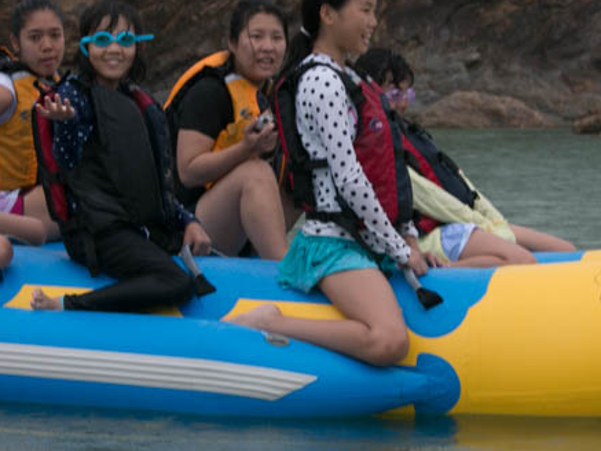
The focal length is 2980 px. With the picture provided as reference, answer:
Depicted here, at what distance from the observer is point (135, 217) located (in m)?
8.97

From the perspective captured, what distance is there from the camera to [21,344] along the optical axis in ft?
28.7

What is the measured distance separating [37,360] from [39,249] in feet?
2.77

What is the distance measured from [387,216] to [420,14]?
44.8m

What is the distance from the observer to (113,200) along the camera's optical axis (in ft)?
29.3

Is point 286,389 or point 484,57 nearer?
point 286,389

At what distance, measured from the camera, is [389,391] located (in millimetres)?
8432

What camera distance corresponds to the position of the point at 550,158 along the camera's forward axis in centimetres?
3399

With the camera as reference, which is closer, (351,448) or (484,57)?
(351,448)

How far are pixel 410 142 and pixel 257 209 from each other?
0.87 m

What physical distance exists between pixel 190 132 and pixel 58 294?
0.95m

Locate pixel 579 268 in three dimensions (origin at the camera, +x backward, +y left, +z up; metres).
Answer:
(-8.80, -0.82, -0.13)

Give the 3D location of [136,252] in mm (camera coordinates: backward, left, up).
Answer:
(-8850, 485, -80)

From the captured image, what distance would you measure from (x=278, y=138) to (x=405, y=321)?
33.6 inches

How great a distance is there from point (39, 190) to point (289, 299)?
5.67 ft

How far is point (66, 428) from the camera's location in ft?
26.7

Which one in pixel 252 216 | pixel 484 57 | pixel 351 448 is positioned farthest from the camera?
pixel 484 57

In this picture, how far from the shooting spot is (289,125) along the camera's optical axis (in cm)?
839

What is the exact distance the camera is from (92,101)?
8.88 metres

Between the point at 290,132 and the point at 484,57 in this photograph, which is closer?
the point at 290,132

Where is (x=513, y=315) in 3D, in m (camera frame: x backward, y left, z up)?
(-8.58, -0.61, -0.26)

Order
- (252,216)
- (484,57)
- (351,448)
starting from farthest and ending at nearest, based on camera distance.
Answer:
1. (484,57)
2. (252,216)
3. (351,448)

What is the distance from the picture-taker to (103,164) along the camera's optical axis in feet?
29.2
